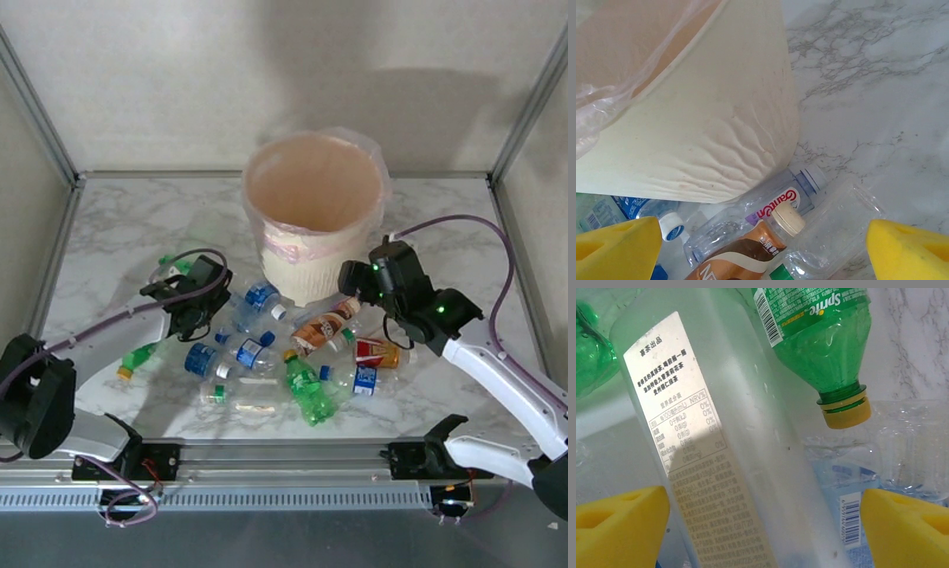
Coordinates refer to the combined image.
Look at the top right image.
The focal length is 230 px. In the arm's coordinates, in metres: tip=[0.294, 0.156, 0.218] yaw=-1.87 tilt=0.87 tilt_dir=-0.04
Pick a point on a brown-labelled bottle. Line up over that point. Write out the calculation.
Brown-labelled bottle: pixel (751, 251)
Going straight down, the gripper lands at: (809, 236)
Error right in the image ≈ -0.050 m
Error up in the image ≈ -0.012 m
Image right, in the arm's axes = (cos(yaw), sin(yaw)) = (cos(-1.87), sin(-1.87)) = (-0.295, -0.956)
Image up, in the arm's axes = (-sin(yaw), cos(yaw)) = (0.956, -0.295)
Move = error right × image right + error up × image up = -0.050 × (-0.295, -0.956) + (-0.012) × (0.956, -0.295) = (0.003, 0.051) m
New position = tip + move = (0.294, 0.156) + (0.003, 0.051) = (0.297, 0.207) m
Distance to move = √(0.003² + 0.051²) = 0.051 m
Lined up before moving (within 0.02 m)? 0.051 ≥ 0.02, so no
